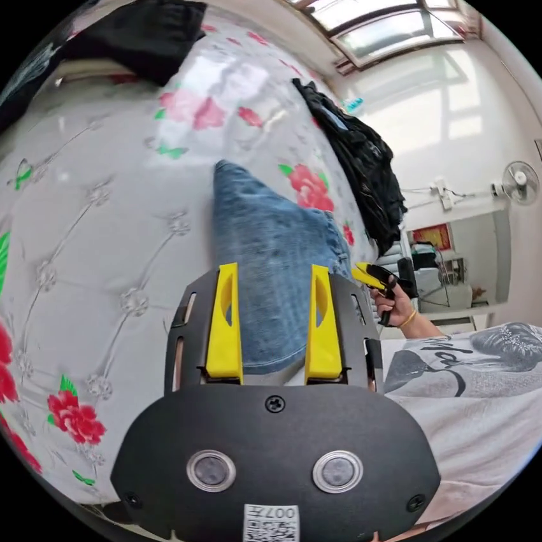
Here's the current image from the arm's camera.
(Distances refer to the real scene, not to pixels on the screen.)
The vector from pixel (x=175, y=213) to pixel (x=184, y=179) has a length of 56mm.
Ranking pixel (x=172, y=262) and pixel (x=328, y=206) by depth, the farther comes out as pixel (x=328, y=206).
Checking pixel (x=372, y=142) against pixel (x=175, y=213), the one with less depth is pixel (x=175, y=213).
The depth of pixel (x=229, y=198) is 215mm.
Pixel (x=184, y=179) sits 221mm from the camera.
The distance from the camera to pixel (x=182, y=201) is 217mm.
